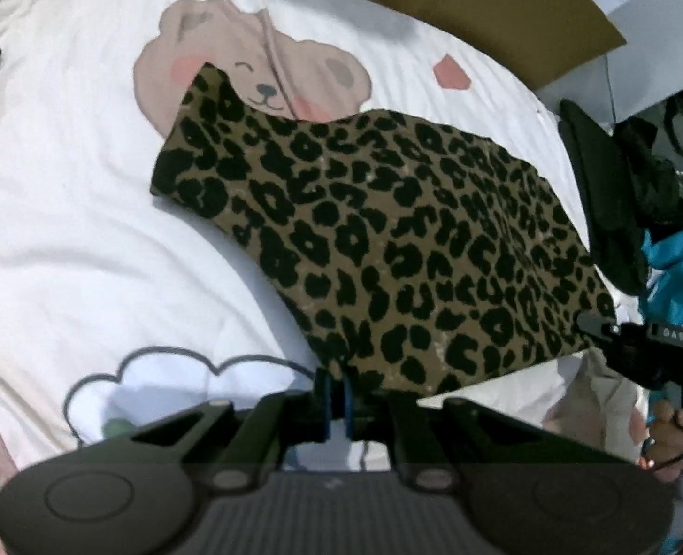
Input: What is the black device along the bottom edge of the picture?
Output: A robot gripper
Input: If you stretched a string from the white bedsheet @ (x=54, y=244) straight to pixel (x=204, y=142), how long would it be?
Output: Roughly 103 millimetres
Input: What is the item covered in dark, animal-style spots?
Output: A piece of leopard-print fabric
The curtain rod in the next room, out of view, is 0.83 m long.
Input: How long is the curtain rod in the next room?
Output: 0.83 m
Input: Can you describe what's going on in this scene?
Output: A black gripper at the bottom of the view is at the near edge of a patterned cloth lying on a white sheet printed with a cartoon bear and a cloud-like outline. Another gripper-like tool is at the cloth's right corner, with a hand visible near it. Dark and blue items are piled along the right side, and a brown sheet-like object is at the top.
